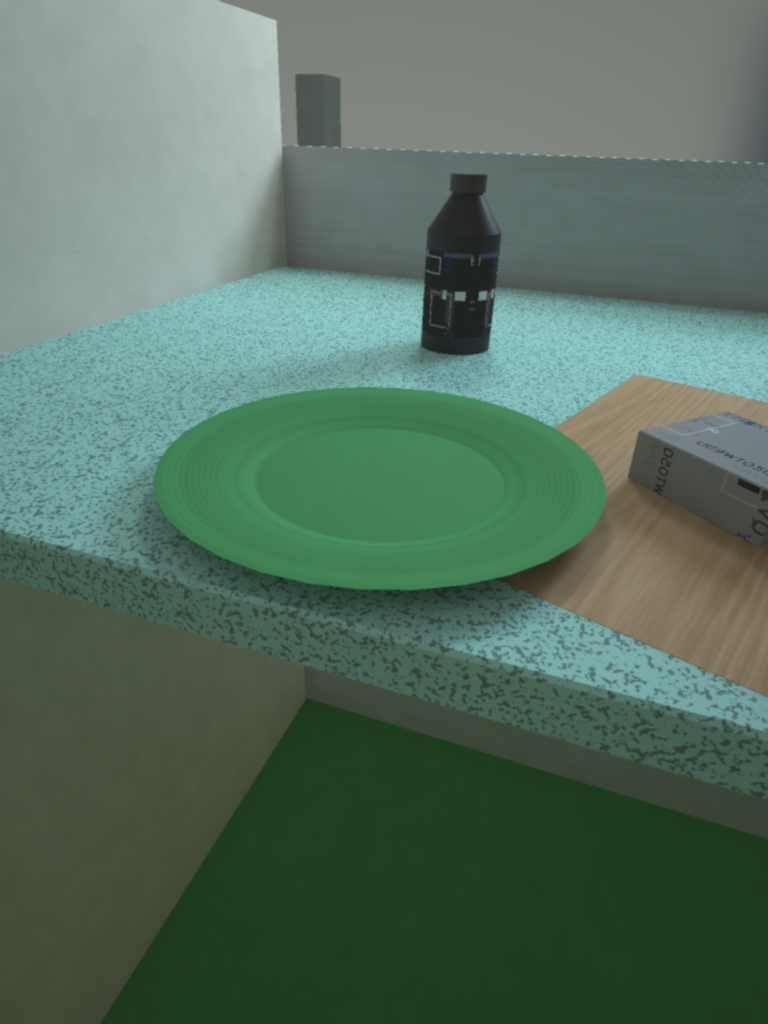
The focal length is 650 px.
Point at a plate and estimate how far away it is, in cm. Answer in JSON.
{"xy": [379, 488], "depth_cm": 33.8}
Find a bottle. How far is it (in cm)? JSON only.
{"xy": [461, 271], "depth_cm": 53.4}
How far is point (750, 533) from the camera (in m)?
0.31
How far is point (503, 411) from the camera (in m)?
0.41
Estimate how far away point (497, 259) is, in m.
0.55
